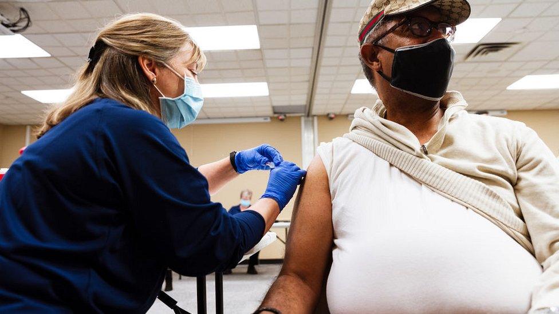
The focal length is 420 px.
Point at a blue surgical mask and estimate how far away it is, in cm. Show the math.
Position in the image: (181, 104)
Edge pixels: (169, 128), (194, 80)
Span in pixels = √((194 − 169)² + (128 − 80)²) = 54 px
Real span ≈ 12.5 cm
Depth = focal length × real span ÷ span in pixels = 420 × 12.5 ÷ 54 = 97.2 cm
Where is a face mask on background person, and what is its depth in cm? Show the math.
Position in the image: (422, 68)
Edge pixels: (380, 75), (453, 63)
Span in pixels = √((453 − 380)² + (75 − 63)²) = 74 px
Real span ≈ 13.4 cm
Depth = focal length × real span ÷ span in pixels = 420 × 13.4 ÷ 74 = 76.1 cm
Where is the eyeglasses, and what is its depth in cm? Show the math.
Position in the image: (423, 28)
Edge pixels: (375, 39), (455, 28)
Span in pixels = √((455 − 375)² + (39 − 28)²) = 81 px
Real span ≈ 14.6 cm
Depth = focal length × real span ÷ span in pixels = 420 × 14.6 ÷ 81 = 75.7 cm
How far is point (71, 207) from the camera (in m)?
0.599
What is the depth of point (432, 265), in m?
0.575
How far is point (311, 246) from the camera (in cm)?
68.9
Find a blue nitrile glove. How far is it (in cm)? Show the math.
Position in the image: (257, 158)
Edge pixels: (235, 163), (280, 154)
Span in pixels = √((280 − 235)² + (163 − 154)²) = 46 px
Real span ≈ 13.0 cm
Depth = focal length × real span ÷ span in pixels = 420 × 13.0 ÷ 46 = 118.7 cm
